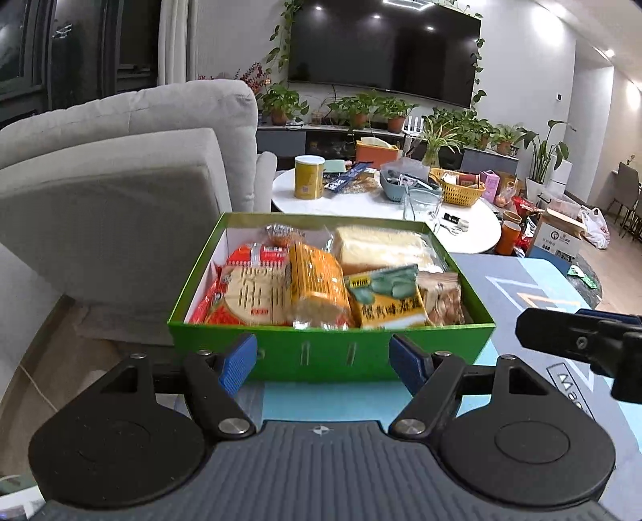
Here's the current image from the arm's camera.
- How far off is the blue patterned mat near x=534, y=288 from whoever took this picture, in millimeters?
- Estimated at 389 mm.
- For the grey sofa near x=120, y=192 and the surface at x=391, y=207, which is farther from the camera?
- My answer is the surface at x=391, y=207.
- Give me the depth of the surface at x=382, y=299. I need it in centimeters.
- 24.7 cm.
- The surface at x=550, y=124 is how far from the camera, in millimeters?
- 1887 mm.
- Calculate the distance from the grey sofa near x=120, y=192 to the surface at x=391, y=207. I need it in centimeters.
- Straight line: 69.8 cm.
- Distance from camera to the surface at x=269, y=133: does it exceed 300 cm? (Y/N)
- N
